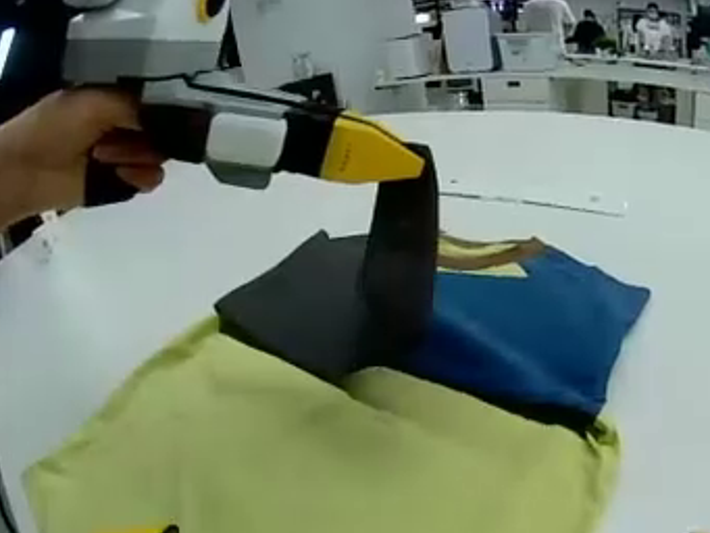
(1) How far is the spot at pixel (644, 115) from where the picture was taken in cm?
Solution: 376.0 cm
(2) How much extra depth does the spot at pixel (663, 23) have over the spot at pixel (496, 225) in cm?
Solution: 354.4 cm
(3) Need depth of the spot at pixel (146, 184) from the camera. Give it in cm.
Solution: 20.5 cm
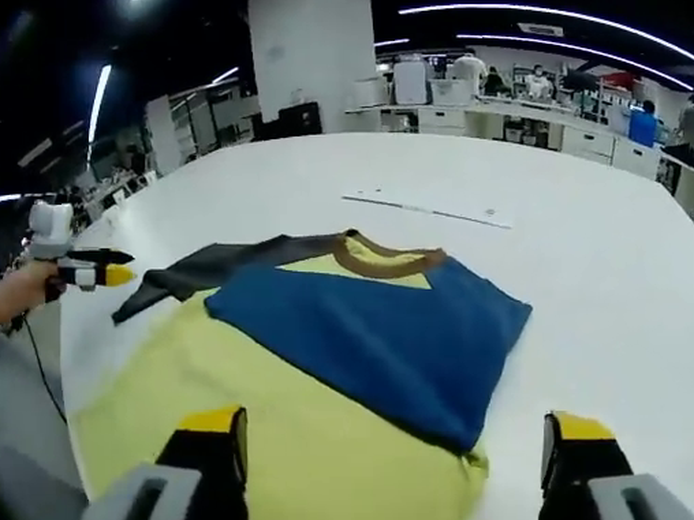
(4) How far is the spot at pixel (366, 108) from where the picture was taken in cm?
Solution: 233.7 cm
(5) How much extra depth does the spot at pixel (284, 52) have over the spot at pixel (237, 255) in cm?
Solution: 203.8 cm
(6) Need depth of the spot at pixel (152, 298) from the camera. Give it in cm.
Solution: 34.6 cm
